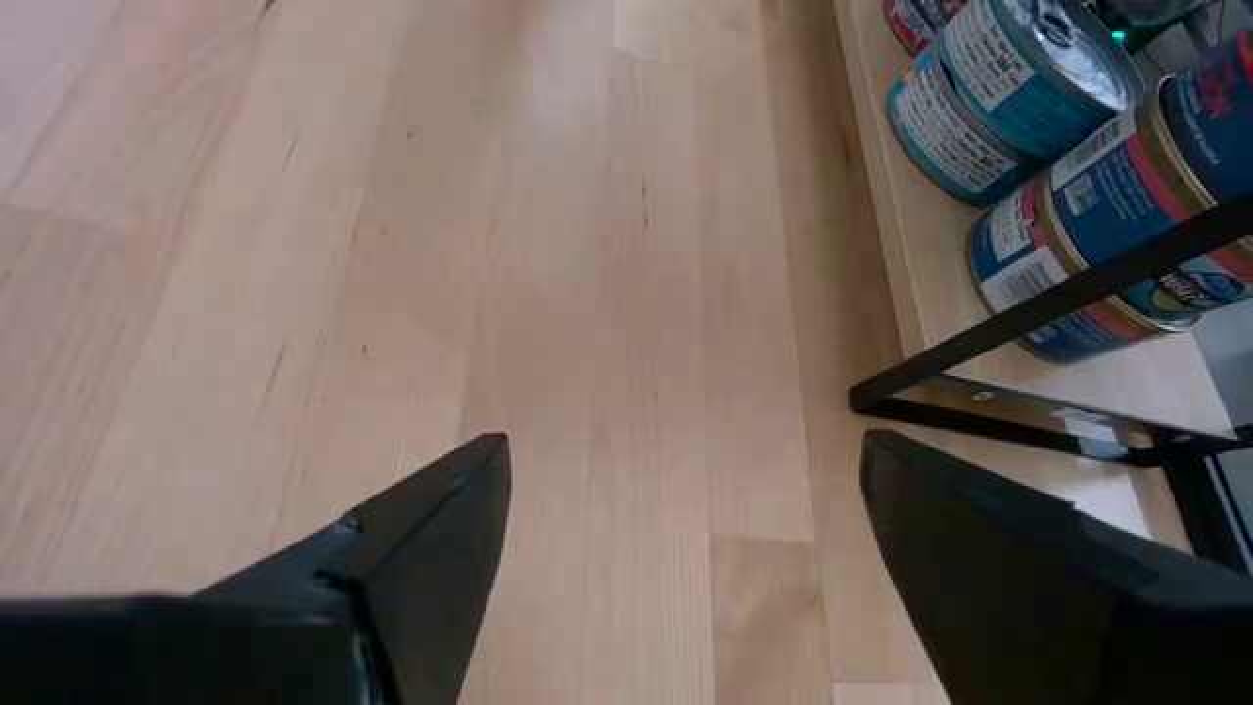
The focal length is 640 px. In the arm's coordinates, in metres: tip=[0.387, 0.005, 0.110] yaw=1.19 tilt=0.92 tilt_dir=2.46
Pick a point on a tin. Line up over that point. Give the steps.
Tin: pixel (972, 165)
Going straight down, the gripper lands at: (530, 571)
Offset right in the picture ≈ 0.169 m
Offset up in the picture ≈ 0.171 m
Picture right, in the arm's axes = (cos(yaw), sin(yaw)) = (cos(1.19), sin(1.19)) = (0.372, 0.928)
Picture up, in the arm's axes = (-sin(yaw), cos(yaw)) = (-0.928, 0.372)
Move = offset right × picture right + offset up × picture up = 0.169 × (0.372, 0.928) + 0.171 × (-0.928, 0.372) = (-0.096, 0.220) m
New position = tip + move = (0.387, 0.005) + (-0.096, 0.220) = (0.291, 0.225) m
Distance to move = √((-0.096)² + 0.220²) = 0.240 m
Lined up to begin with (within 0.02 m)? 0.240 ≥ 0.02, so no
